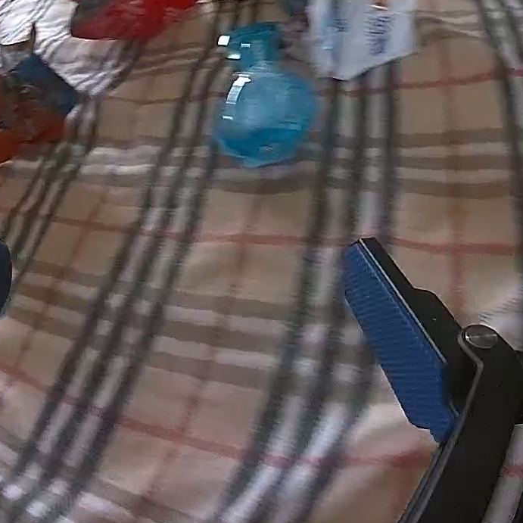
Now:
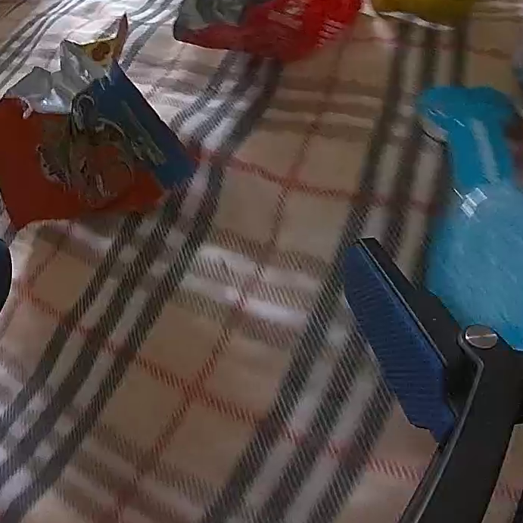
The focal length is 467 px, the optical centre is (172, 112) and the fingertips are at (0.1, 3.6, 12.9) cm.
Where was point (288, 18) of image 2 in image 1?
[133, 7]
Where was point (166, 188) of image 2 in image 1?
[66, 118]
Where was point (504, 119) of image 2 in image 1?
[277, 35]
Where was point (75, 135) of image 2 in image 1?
[8, 92]
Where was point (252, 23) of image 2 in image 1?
[109, 14]
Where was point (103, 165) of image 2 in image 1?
[29, 113]
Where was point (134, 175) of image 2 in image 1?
[49, 116]
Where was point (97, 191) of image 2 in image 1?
[27, 129]
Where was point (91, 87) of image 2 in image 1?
[18, 66]
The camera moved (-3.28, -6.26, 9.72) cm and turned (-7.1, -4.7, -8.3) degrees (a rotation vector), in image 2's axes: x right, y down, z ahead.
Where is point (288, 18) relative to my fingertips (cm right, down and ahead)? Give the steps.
In image 1: (133, 7)
Lens distortion: small
Without the rotation = (133, 7) rotated by (7.1, 4.7, 8.3) degrees = (191, -57)
Disparity in x = 191 - 288 = -97 px
Pixels from centre = 191 - 172 = 19 px
Depth = (focal length × move right - pixels from centre × move ahead) / disparity = (467 × (-3.28) - 19 × 9.72) / (-97) = (-1531.76 - 184.68) / (-97) = -1716.44 / (-97) = 17.7 cm
Right of the camera ≈ 4.6 cm
Down from the camera ≈ -3.7 cm
From the fingertips = (right, down, depth) - fingertips = (4.6, -3.7, 17.7) - (0.1, 3.6, 12.9) = (4.5, -7.3, 4.8) cm
Is that point where the fingertips would close? no
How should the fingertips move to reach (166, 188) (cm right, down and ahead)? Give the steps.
In image 1: (66, 118)
Lens distortion: small
Without the rotation = (66, 118) rotated by (7.1, 4.7, 8.3) degrees = (109, 48)
Disparity in y = 48 - 188 = -140 px
Pixels from centre = 48 - 112 = -64 px
Depth = (focal length × move down - pixels from centre × move ahead) / disparity = (467 × (-6.26) - (-64) × 9.72) / (-140) = (-2923.42 - (-622.08)) / (-140) = -2301.34 / (-140) = 16.4 cm
Right of the camera = (x - centre x) × depth / focal length = (166 - 172) × 16.4 / 467 = -0.2 cm
Down from the camera = (y - centre y) × depth / focal length = (188 - 112) × 16.4 / 467 = 2.7 cm
From the fingertips = (right, down, depth) - fingertips = (-0.2, 2.7, 16.4) - (0.1, 3.6, 12.9) = (-0.3, -0.9, 3.5) cm
Is that point where the fingertips would close? no
